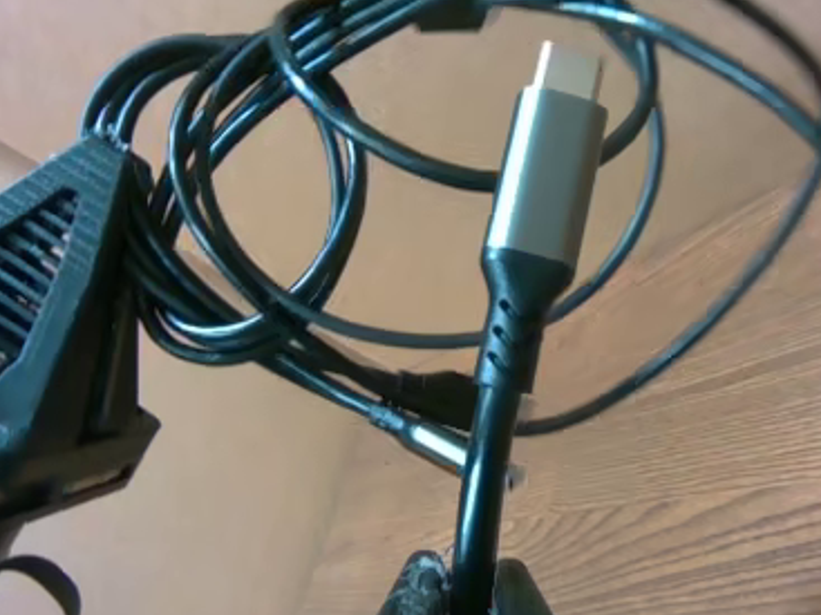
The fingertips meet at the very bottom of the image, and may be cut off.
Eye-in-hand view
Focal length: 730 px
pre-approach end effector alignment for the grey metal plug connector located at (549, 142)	0.3 inches to the right; 2.1 inches up.
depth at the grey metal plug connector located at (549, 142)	3.8 inches.
